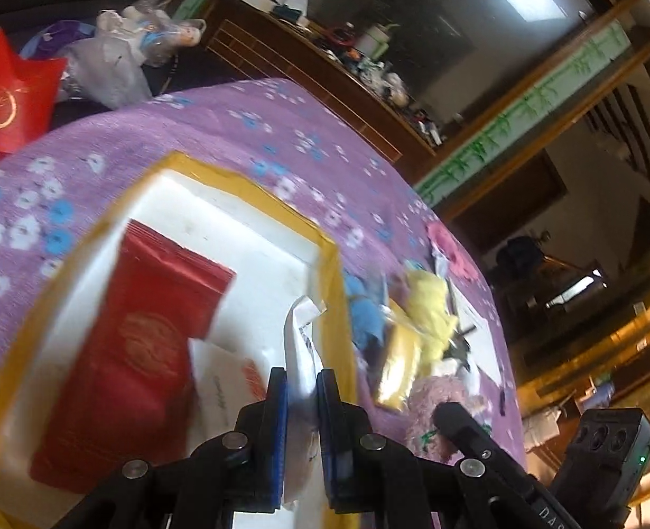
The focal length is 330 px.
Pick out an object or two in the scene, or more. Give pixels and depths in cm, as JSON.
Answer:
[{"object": "flat white packet", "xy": [298, 344], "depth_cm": 11.5}, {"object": "red pouch", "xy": [135, 355], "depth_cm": 14.1}, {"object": "yellow-rimmed white box", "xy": [331, 265], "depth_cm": 31.8}]

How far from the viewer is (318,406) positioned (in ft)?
0.34

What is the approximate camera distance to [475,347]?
57.6 cm

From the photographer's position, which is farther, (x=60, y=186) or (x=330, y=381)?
(x=60, y=186)

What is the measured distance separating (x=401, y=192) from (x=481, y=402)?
1.850 feet

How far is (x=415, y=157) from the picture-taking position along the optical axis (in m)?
1.36

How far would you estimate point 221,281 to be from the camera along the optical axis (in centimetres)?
22.2

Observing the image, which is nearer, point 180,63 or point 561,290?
point 180,63

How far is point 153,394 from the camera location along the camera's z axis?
13.6cm

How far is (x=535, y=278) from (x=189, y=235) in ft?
12.94

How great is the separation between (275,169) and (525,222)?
5.32 metres

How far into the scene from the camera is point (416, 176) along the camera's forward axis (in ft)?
4.65

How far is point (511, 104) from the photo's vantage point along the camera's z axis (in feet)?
3.79

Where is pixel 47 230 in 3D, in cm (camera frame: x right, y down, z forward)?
(-18.7, -2.9, 16.1)

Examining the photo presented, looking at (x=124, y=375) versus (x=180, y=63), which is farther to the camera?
(x=180, y=63)

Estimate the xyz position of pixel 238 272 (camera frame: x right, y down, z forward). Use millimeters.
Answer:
(-74, 7, 270)

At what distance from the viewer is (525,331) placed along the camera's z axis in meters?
2.51

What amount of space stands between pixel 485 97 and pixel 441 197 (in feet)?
1.91
